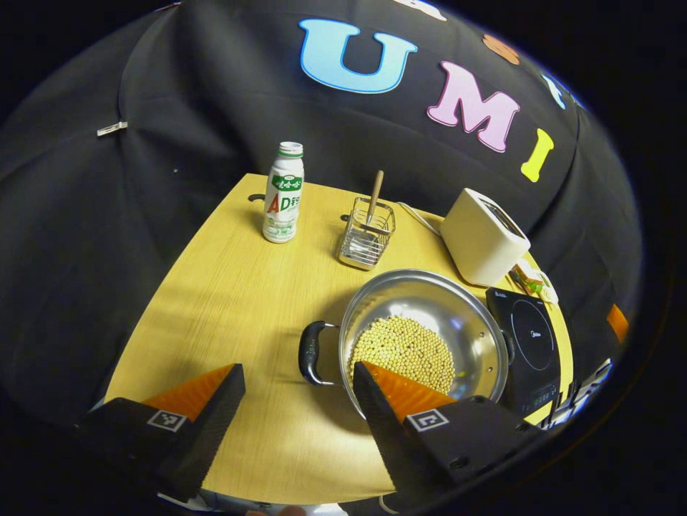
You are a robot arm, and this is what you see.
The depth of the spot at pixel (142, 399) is 5 inches.
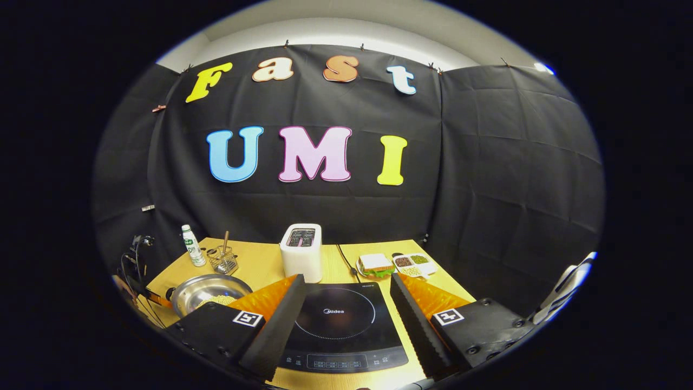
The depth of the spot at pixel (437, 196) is 40 inches.
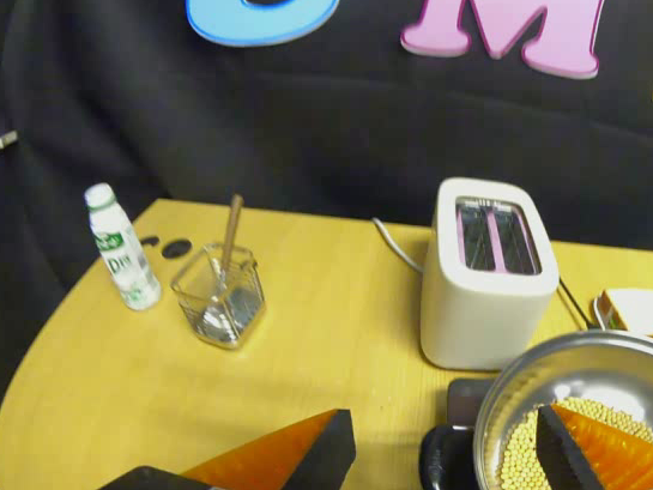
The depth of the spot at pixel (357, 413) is 16 inches.
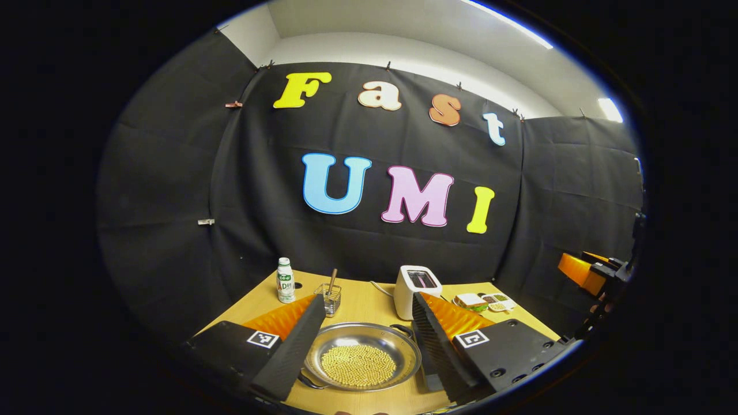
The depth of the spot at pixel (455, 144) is 35 inches.
